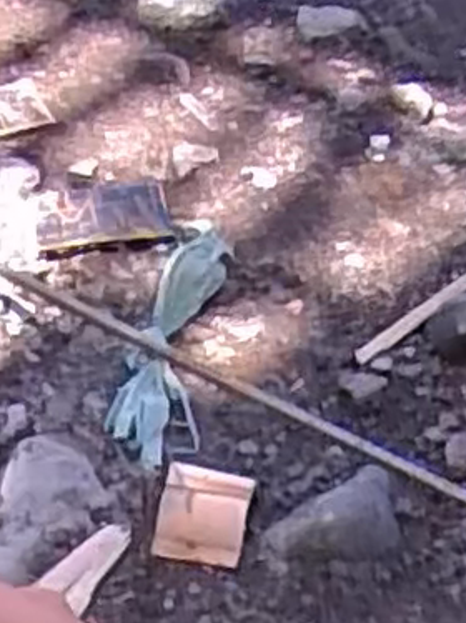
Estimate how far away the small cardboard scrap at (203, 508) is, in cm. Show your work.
Edge pixels: (209, 468), (188, 562)
Actual span ≈ 6.2 cm
Apparent span = √((209 - 188)² + (562 - 468)²) = 96 px
Focal length ≈ 1140 px
Distance = focal length × actual span / apparent span = 1140 × 6.2 / 96 = 73.6 cm
